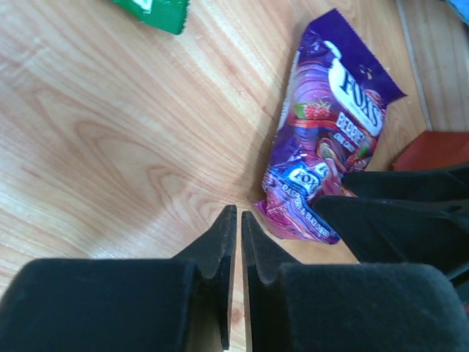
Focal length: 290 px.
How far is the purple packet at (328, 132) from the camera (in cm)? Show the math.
Physical size ≈ 15.6 cm
Opposite edges: (290, 238), (362, 41)
Size in the image = √((362 − 290)² + (238 − 41)²) = 210 px
Distance = focal length × physical size / size in the image = 290 × 15.6 / 210 = 21.5 cm
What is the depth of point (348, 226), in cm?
19.0
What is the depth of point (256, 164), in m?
0.209
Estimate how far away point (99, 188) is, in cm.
14.8
